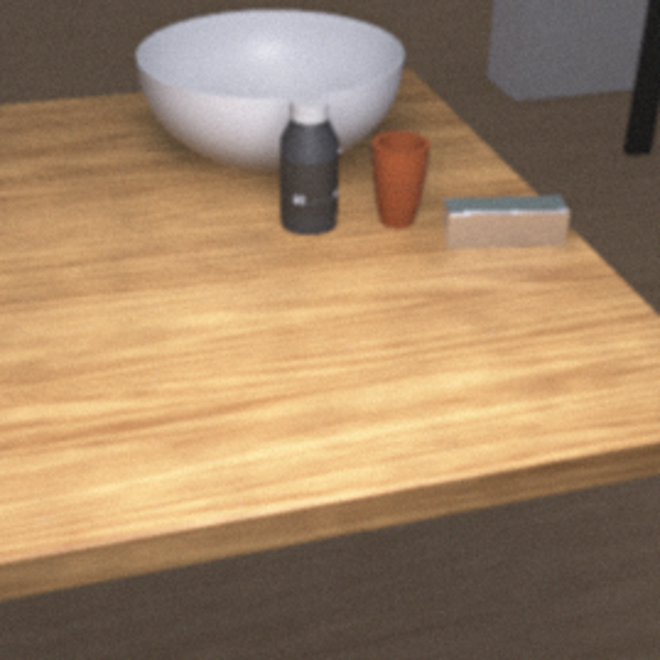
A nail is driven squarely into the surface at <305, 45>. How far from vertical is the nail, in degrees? about 73 degrees
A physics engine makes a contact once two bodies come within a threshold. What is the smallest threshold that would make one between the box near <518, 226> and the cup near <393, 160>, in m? about 0.02 meters
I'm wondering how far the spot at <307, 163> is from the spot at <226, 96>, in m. about 0.10 meters
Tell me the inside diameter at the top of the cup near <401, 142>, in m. about 0.04 meters
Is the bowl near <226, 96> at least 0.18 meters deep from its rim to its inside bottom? no
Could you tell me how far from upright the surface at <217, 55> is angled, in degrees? about 22 degrees
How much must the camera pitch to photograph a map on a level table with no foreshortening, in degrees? about 56 degrees
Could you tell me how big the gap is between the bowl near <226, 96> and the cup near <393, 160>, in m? about 0.05 meters
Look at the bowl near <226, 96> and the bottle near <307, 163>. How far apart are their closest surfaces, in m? about 0.02 meters
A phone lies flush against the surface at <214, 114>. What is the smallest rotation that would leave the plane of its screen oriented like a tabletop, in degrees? about 83 degrees
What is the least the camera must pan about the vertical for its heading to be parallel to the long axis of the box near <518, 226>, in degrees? about 85 degrees
